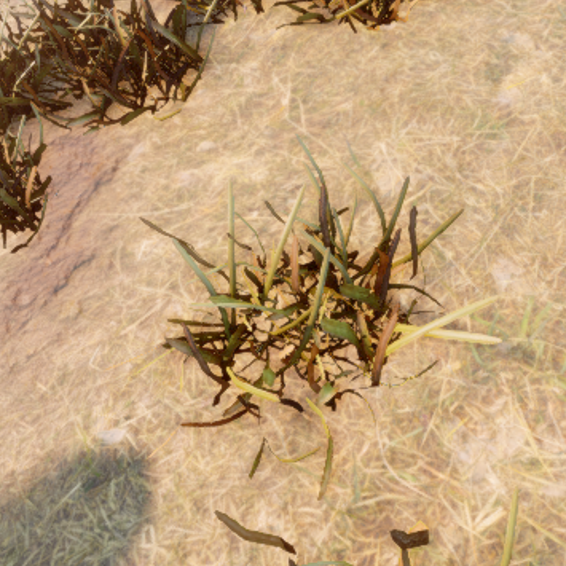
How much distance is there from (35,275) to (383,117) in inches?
149

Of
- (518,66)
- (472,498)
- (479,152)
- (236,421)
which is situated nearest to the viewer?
(472,498)

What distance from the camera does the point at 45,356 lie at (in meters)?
4.59

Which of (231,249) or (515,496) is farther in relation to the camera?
(231,249)

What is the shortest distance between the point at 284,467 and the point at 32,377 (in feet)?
7.57

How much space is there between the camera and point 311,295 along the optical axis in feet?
14.0

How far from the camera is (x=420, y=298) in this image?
400cm

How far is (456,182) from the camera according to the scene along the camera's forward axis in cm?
440

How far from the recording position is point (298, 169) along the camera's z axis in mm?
4966

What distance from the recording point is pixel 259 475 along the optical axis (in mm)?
3660

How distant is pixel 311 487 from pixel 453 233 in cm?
221

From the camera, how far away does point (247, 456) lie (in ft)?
12.3

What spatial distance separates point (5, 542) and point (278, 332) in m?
2.28

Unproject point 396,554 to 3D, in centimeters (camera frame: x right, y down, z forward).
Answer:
(68, 157, 325)

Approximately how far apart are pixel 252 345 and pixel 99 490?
1.43 m

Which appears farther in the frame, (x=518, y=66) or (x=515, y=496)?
(x=518, y=66)

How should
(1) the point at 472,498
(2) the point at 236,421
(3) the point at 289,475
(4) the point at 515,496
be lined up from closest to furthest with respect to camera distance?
(4) the point at 515,496
(1) the point at 472,498
(3) the point at 289,475
(2) the point at 236,421

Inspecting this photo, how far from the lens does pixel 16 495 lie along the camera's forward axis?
156 inches

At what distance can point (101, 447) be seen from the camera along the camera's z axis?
13.2 ft

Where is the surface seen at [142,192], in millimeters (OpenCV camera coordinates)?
(-1483, -991, 5400)

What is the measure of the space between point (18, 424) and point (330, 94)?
13.7 ft

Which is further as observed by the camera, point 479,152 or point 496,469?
point 479,152

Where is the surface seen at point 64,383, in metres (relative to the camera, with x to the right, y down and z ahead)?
(-1.77, 0.78, 4.39)
